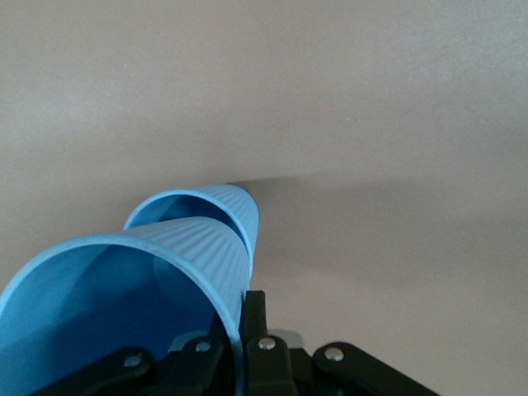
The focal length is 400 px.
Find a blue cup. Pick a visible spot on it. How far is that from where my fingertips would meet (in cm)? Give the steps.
Where the fingertips would meet: at (243, 312), depth: about 16.4 cm
Blue cup: at (148, 286), depth: about 21.1 cm
Ahead = object depth - fingertip depth = 21.1 - 16.4 = 4.7 cm
Right of the fingertips: about -5.3 cm
Down from the fingertips: about 0.4 cm
Total distance = sqrt(ahead^2 + right^2 + down^2) = sqrt(4.7^2 + (-5.3)^2 + 0.4^2) = 7.1 cm
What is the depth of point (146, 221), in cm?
29.8
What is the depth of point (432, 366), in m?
0.334
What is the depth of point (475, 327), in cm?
32.5
